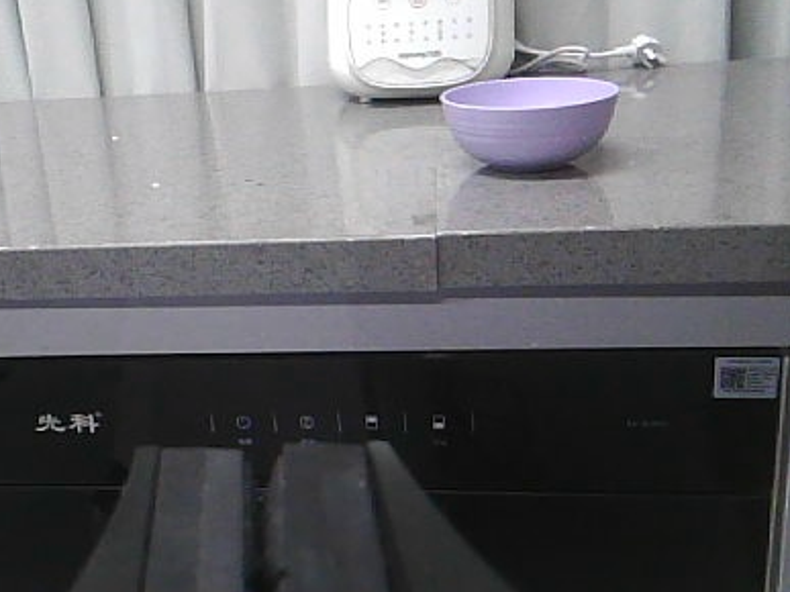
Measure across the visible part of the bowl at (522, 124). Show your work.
Actual size ≈ 11.5 cm
Endpoints: (450, 126), (609, 122)
Size in pixels = √((609 − 450)² + (126 − 122)²) = 159 px
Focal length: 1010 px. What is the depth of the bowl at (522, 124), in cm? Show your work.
Distance = focal length × actual size ÷ size in pixels = 1010 × 11.5 ÷ 159 = 73.1 cm
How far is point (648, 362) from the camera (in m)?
0.68
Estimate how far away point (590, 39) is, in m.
1.21
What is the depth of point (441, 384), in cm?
70.9
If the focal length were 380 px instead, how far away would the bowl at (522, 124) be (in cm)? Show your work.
Distance = focal length × actual size ÷ size in pixels = 380 × 11.5 ÷ 159 = 27.5 cm
